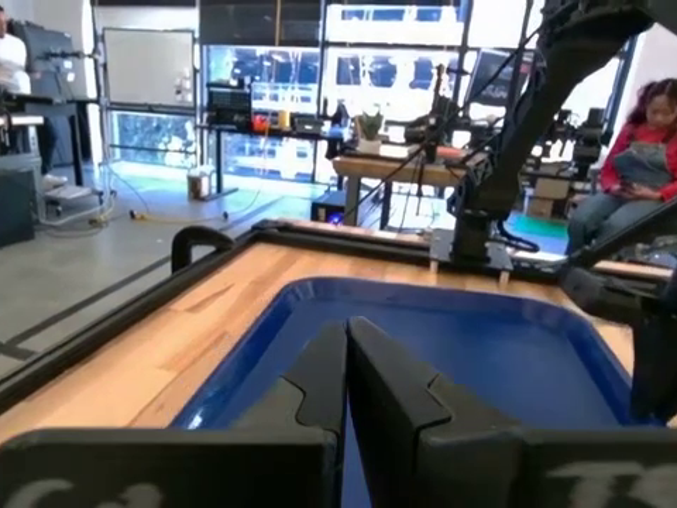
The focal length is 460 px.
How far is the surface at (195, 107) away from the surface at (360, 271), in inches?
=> That's roughly 154.3 inches.
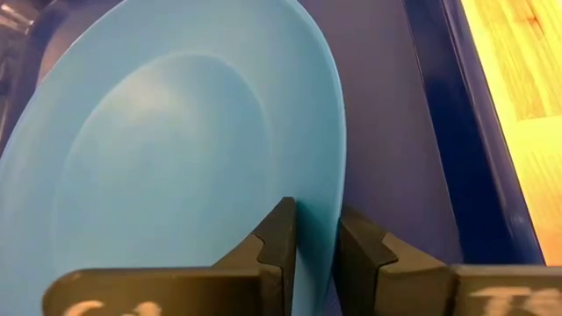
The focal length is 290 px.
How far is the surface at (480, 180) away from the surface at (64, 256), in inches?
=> That's roughly 8.2 inches.
